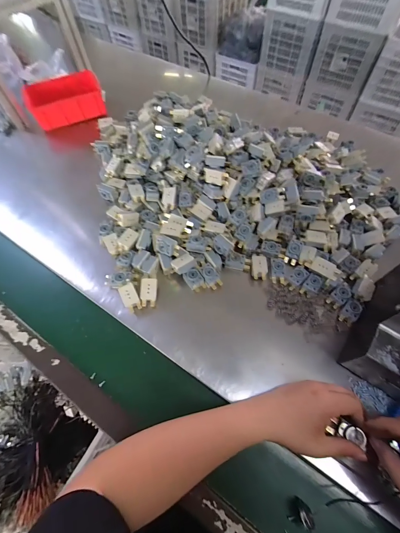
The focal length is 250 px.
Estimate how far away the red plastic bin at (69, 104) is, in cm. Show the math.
Endpoints: (27, 109), (101, 89)
Physical size ~ 21.6 cm
Size in pixels = sqrt((101 - 27)**2 + (109 - 89)**2) = 77 px
Depth = focal length * physical size / size in pixels = 250 * 21.6 / 77 = 70.1 cm
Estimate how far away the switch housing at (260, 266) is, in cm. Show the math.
Endpoints: (262, 255), (262, 280)
Physical size ~ 4.7 cm
Size in pixels = 280 - 255 = 25 px
Depth = focal length * physical size / size in pixels = 250 * 4.7 / 25 = 47.0 cm
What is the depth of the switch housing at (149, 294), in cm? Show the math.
Endpoints: (147, 277), (144, 306)
Physical size ~ 5.3 cm
Size in pixels = sqrt((147 - 144)**2 + (306 - 277)**2) = 29 px
Depth = focal length * physical size / size in pixels = 250 * 5.3 / 29 = 45.7 cm
